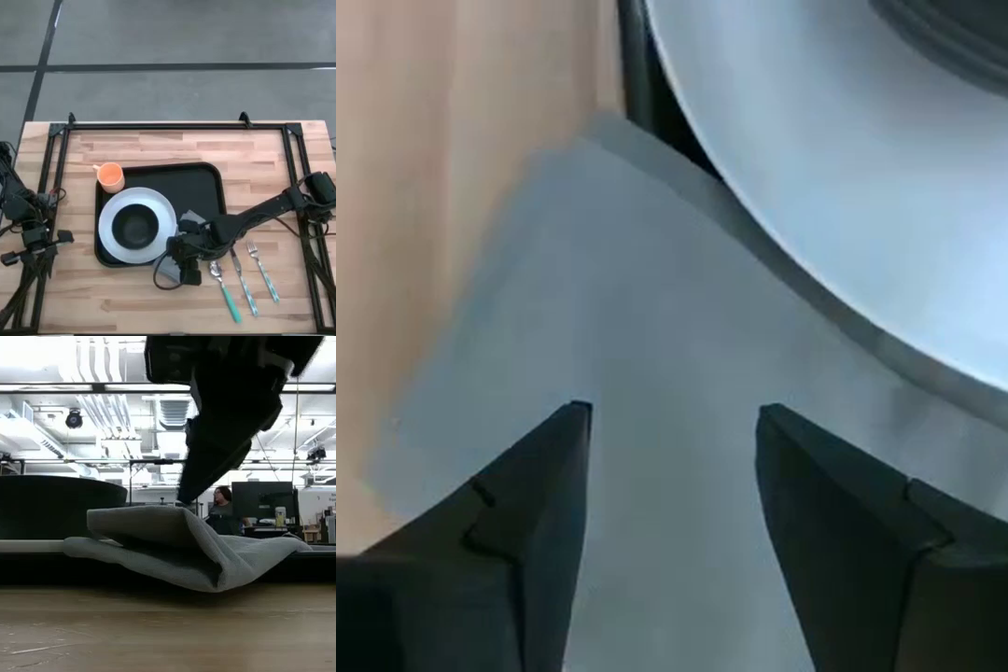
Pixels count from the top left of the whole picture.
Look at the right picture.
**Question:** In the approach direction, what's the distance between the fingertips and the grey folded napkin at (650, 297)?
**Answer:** Around 3 in

